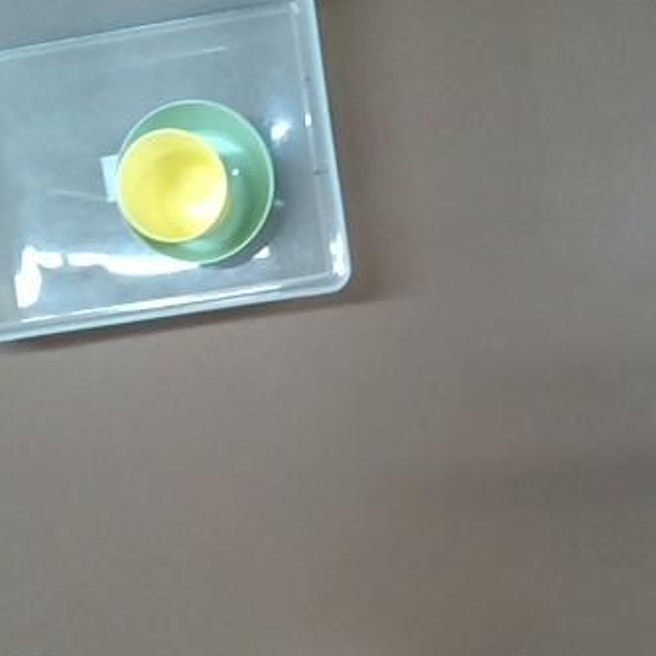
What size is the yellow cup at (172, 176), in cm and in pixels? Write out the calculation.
Actual size: about 7.6 cm
Endpoints: (172, 129), (172, 241)
Size in the image = 241 - 129 = 112 px
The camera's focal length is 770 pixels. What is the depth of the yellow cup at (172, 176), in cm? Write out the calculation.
Distance = focal length * actual size / size in the image = 770 * 7.6 / 112 = 52.2 cm
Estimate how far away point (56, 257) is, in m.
0.626
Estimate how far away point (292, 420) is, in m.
0.639
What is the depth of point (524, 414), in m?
0.632
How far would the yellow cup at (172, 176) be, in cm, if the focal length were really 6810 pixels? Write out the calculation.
Distance = focal length * actual size / size in the image = 6810 * 7.6 / 112 = 462.1 cm
